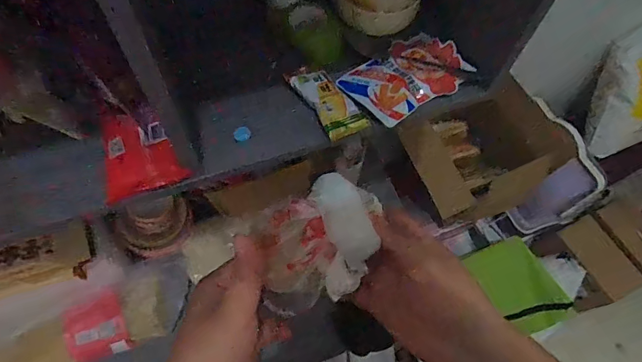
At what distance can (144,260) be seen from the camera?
81.6 centimetres

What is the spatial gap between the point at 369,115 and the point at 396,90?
4.6cm

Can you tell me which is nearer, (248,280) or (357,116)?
(248,280)

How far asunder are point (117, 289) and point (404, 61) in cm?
66.7

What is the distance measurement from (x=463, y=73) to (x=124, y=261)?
2.243ft

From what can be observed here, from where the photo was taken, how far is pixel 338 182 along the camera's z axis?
27.1 centimetres

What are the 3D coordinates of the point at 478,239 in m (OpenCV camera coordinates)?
(0.485, 0.179, 1.258)

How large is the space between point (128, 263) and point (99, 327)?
0.403ft

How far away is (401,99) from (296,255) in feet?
0.96

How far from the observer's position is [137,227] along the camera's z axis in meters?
0.79

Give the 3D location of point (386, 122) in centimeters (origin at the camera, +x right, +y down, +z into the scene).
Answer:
(7.6, -6.8, 47.2)

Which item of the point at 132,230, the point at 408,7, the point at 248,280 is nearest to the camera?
the point at 248,280

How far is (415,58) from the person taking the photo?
532 millimetres

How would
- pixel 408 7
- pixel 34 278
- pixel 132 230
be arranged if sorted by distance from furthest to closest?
pixel 132 230
pixel 34 278
pixel 408 7

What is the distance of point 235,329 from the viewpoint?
0.846 ft

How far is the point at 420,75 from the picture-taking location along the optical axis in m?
0.51

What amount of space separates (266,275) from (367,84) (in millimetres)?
310

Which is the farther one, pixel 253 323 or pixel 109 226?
pixel 109 226

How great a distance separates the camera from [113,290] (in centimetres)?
77.7

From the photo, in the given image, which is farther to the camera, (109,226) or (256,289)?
(109,226)

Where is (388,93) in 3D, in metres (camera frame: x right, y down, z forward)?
(0.081, -0.105, 0.491)

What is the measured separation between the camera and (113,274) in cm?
77.4

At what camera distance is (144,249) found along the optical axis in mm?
812
